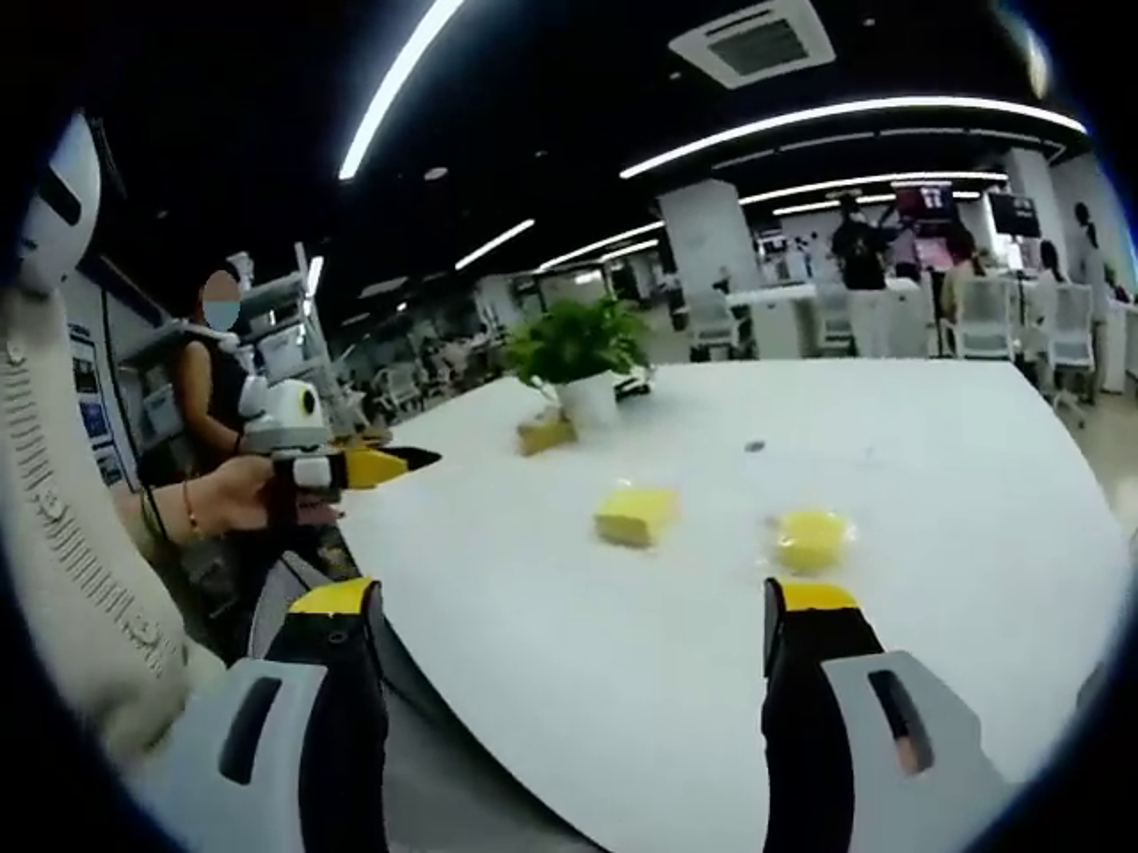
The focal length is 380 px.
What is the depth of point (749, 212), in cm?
507.2
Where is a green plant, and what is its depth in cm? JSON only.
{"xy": [578, 342], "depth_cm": 84.5}
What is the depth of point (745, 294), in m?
3.22
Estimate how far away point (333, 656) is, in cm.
6.1
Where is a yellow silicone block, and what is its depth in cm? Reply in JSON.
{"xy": [811, 534], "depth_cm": 32.1}
